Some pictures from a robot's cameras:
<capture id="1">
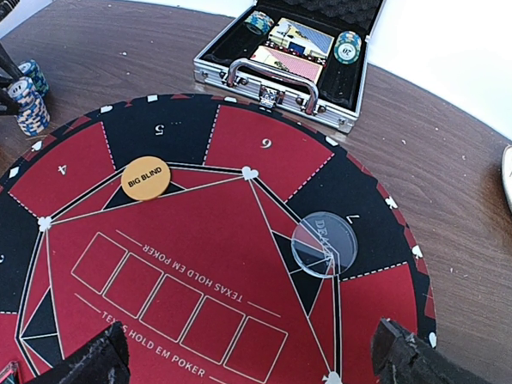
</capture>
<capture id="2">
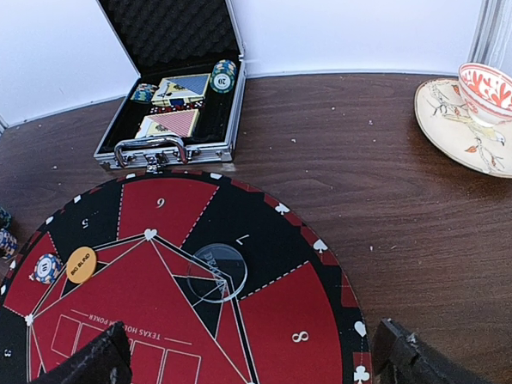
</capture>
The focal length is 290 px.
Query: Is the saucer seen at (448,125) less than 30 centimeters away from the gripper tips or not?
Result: No.
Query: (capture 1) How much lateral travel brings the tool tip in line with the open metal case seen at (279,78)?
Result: Approximately 3.0 centimeters to the right.
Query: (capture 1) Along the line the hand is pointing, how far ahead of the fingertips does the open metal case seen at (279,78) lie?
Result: It's 25.9 centimeters.
